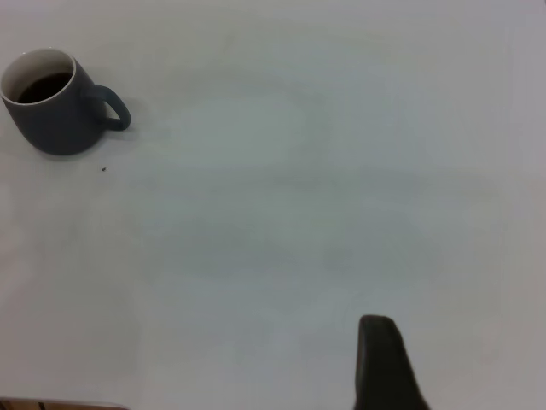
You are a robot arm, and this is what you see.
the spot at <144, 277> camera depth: 20.3 in
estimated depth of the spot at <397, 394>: 3.5 in
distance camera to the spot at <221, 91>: 24.9 in
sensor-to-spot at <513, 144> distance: 22.8 in
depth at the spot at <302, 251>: 20.6 in
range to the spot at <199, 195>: 22.1 in
